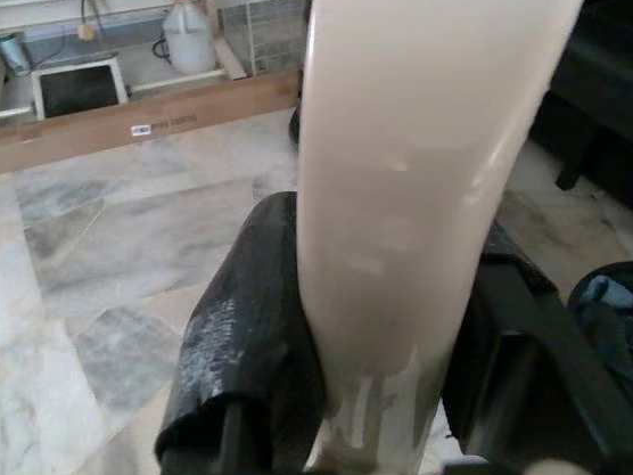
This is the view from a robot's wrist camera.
Where along the depth axis is point (89,196), counting from the camera?

109.0 centimeters

Tell me: point (80,205) or point (339,341), which is nearer the camera?

point (339,341)

Work out how far point (389,458) is from the camera's viewpoint.

7.3 centimeters

Tell me whether point (420,133) is closer to the camera than point (246,175). Return a boolean.

true

From where this photo was taken, how far away is point (508,78)?

7.1 centimeters

